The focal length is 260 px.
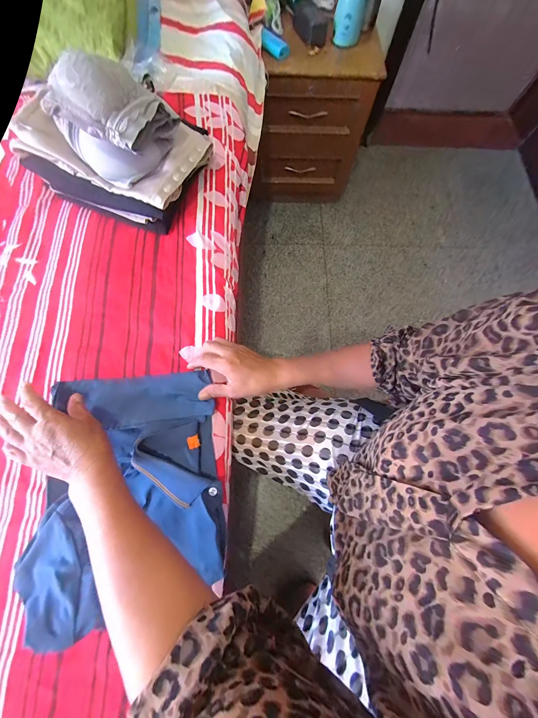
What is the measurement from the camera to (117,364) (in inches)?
16.97

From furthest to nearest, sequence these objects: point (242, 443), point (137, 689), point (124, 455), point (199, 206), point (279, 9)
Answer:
1. point (279, 9)
2. point (199, 206)
3. point (242, 443)
4. point (124, 455)
5. point (137, 689)

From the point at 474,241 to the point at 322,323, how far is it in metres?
0.99

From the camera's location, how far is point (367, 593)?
0.685 ft

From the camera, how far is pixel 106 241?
49.2cm

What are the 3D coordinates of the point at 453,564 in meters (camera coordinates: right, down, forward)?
(0.122, 0.135, 0.169)

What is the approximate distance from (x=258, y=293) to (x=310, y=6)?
85.3 cm

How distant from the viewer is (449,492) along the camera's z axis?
195 mm

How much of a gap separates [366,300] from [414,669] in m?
1.03

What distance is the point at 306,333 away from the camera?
38.00 inches

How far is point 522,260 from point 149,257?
175.3 centimetres

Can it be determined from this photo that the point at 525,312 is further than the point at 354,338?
No

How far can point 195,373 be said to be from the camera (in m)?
0.43

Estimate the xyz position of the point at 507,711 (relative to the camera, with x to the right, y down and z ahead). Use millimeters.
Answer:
(109, 161, 116)

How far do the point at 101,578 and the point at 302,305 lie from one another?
0.92 metres

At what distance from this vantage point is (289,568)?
29.70 inches

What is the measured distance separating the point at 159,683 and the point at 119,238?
0.59 meters

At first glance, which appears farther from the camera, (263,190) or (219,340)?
(263,190)

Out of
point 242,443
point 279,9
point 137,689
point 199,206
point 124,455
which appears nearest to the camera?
point 137,689

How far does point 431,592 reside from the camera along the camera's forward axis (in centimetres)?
17.2

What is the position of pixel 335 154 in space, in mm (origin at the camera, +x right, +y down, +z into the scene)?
(257, -783, 980)

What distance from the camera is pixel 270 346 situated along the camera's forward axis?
937 millimetres

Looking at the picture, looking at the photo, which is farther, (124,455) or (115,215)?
(115,215)
